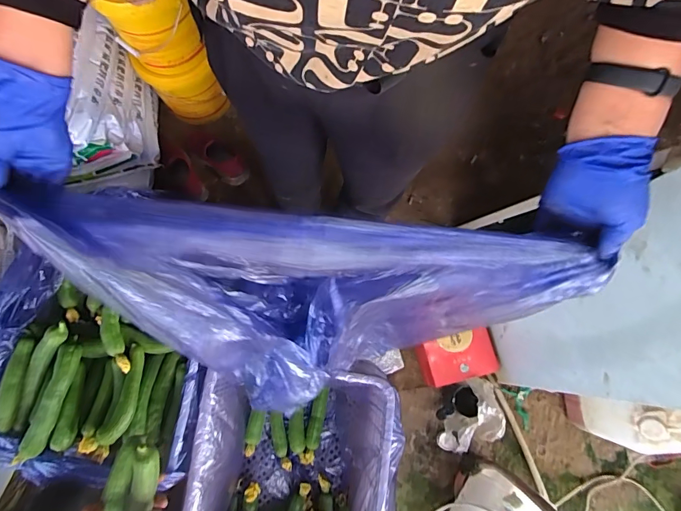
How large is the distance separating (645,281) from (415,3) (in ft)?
1.988

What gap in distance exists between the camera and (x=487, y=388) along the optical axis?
110.0 cm

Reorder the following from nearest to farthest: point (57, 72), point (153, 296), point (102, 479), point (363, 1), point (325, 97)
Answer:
point (363, 1) < point (57, 72) < point (325, 97) < point (153, 296) < point (102, 479)

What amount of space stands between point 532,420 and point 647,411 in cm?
31.1

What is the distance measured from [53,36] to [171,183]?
91.5 centimetres

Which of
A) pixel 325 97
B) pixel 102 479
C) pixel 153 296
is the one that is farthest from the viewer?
pixel 102 479

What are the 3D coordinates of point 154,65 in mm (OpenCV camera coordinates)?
(-507, -514, 1061)

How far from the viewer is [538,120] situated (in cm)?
138.0

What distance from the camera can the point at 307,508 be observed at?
1037 mm

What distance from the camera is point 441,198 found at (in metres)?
1.319

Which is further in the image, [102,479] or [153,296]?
[102,479]

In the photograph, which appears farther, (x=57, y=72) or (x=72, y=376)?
(x=72, y=376)

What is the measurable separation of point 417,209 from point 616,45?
0.971m

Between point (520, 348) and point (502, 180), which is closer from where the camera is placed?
point (520, 348)

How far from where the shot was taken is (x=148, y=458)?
626 mm

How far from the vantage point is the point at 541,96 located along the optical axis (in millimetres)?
1397

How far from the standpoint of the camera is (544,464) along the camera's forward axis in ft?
3.884

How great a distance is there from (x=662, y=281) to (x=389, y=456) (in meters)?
0.577

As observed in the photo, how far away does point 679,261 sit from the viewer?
21.96 inches

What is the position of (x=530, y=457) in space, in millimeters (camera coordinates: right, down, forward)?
(525, 566, 1177)

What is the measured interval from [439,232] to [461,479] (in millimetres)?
971

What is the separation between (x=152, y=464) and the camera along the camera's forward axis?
63.0 centimetres

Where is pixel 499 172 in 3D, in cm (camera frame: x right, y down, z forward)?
(50.5, -26.8, 134.3)
